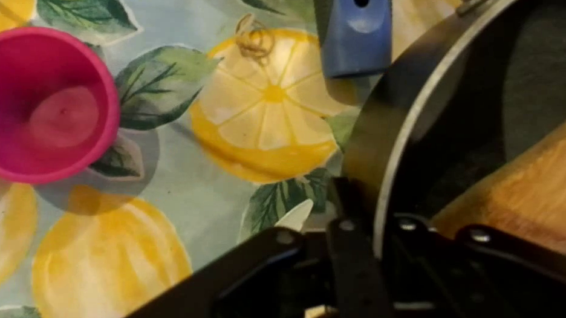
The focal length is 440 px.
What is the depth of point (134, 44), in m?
0.203
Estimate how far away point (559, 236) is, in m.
0.142
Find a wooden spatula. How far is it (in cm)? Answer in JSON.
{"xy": [536, 200], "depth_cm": 13.8}
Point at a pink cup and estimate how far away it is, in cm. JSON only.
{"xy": [33, 101], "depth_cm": 19.3}
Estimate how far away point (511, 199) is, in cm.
13.9
